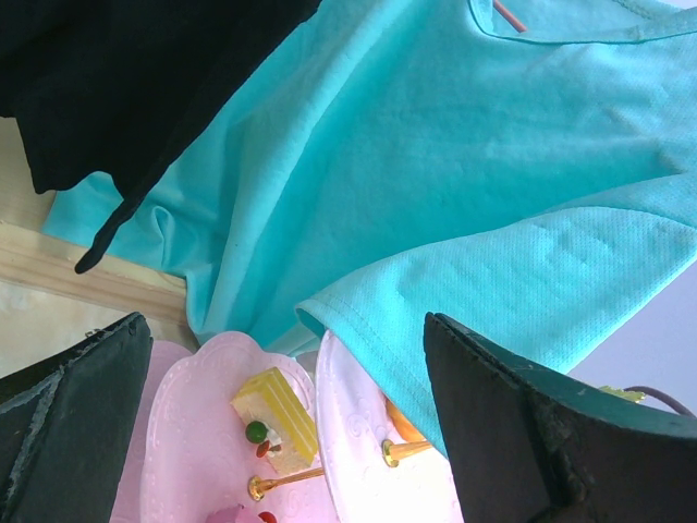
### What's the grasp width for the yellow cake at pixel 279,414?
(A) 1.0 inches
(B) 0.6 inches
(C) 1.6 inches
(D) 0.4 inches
(C)

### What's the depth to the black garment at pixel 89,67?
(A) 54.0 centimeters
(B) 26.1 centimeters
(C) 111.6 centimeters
(B)

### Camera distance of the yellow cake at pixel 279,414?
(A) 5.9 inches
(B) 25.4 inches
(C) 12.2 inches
(C)

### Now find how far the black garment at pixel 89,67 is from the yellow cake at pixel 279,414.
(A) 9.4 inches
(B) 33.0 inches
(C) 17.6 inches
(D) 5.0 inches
(A)

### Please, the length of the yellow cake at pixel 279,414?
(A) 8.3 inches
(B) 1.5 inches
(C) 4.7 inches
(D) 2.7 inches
(D)

